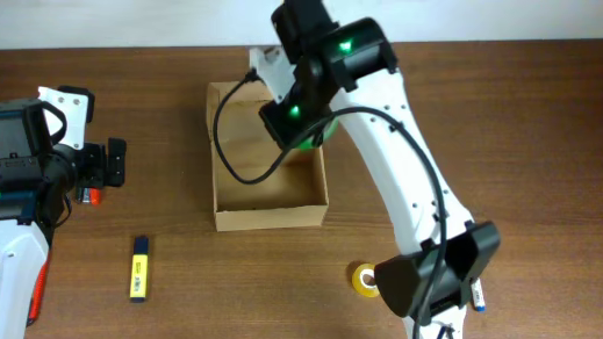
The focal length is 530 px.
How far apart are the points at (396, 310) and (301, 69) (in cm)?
28.1
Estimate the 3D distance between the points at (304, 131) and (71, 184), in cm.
30.8
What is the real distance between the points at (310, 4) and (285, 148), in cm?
17.9
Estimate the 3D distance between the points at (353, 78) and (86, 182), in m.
0.39
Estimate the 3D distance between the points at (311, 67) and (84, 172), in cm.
34.2
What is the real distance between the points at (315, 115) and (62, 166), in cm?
31.6
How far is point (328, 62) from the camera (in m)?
0.52
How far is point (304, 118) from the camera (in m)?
0.67
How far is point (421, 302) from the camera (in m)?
0.54
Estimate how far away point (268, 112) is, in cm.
69.4
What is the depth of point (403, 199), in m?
0.51
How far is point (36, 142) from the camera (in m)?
0.59
